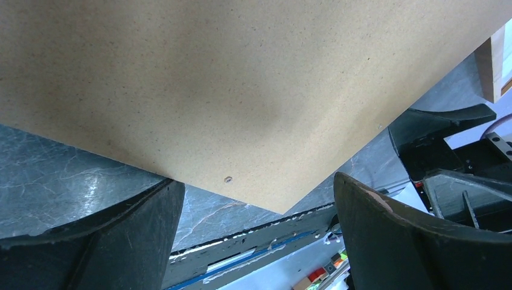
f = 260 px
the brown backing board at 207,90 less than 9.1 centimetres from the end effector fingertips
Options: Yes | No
Yes
